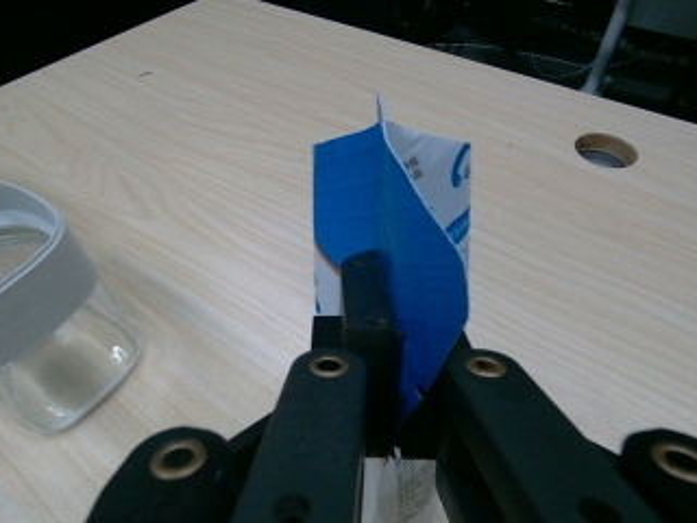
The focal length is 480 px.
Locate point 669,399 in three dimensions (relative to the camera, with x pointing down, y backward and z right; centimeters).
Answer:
(7.4, -25.6, 17.2)

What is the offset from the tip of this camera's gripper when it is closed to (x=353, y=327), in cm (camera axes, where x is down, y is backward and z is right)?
(0.5, 3.1, -0.6)

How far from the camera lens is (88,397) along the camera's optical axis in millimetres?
253

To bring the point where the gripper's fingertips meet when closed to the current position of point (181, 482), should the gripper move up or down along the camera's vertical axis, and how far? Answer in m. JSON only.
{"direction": "down", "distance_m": 0.019}

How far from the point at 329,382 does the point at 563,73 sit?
6.337ft

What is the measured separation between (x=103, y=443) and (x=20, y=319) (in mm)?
88

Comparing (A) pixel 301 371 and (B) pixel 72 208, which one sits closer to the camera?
(A) pixel 301 371

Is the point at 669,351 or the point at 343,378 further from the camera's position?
the point at 669,351

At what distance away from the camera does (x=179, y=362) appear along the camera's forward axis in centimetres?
27.1

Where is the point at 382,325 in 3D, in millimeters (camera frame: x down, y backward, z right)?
(11, -81, 6)

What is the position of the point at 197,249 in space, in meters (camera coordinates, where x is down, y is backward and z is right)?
(-0.008, -0.330, -0.106)

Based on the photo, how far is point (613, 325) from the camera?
11.28 inches

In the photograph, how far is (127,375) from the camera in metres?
0.264

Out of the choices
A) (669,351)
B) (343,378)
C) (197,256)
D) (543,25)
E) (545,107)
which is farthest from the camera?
(543,25)

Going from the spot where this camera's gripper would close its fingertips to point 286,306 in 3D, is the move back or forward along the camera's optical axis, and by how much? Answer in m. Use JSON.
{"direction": "forward", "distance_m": 0.185}

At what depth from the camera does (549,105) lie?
0.447 meters

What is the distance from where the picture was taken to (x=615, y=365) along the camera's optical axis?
269 mm

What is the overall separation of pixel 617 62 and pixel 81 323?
6.347 feet

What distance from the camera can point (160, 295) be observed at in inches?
11.96

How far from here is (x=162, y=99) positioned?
46.3 cm

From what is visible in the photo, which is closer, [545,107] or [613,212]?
[613,212]

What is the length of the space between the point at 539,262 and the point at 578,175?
0.107 m

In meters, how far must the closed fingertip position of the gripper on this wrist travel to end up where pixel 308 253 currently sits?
0.217

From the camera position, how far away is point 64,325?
288 mm

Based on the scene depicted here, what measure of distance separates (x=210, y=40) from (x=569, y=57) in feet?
5.390

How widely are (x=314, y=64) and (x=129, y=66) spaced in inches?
8.04

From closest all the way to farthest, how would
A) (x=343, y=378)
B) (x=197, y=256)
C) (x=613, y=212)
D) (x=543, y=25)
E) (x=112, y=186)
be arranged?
(x=343, y=378), (x=197, y=256), (x=613, y=212), (x=112, y=186), (x=543, y=25)
